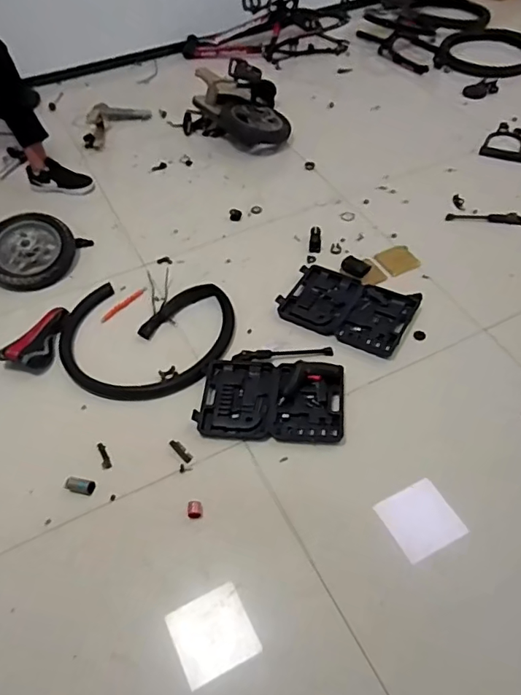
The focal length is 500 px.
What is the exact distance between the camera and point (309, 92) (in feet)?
8.352

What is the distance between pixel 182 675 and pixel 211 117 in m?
2.082

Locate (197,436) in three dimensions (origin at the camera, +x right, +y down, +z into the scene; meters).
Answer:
(-0.165, 0.236, 1.303)

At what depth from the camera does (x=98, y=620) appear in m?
1.007

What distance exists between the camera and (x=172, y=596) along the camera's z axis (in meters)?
1.042

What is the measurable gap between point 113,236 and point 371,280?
94.6 cm

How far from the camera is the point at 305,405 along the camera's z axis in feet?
4.313

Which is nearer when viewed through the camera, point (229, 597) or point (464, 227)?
point (229, 597)

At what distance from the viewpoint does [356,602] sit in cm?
104.0

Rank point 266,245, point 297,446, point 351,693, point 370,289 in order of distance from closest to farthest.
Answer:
point 351,693, point 297,446, point 370,289, point 266,245

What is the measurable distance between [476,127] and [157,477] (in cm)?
201.2

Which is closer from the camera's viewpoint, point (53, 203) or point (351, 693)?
point (351, 693)

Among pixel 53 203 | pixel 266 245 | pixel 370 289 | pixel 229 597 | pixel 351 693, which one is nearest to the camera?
pixel 351 693

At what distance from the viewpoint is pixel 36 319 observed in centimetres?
157.2

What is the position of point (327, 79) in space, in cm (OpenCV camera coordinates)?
(33.4, -132.0, 264.2)

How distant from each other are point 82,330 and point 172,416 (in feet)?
1.495

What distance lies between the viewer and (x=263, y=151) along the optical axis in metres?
2.248

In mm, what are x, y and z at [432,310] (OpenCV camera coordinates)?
(527, -110, 1546)

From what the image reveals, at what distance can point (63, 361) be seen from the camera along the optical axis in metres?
1.489

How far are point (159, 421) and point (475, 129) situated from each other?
6.144ft

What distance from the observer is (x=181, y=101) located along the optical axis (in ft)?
8.421

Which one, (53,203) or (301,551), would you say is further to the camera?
(53,203)

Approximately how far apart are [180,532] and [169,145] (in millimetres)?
1744
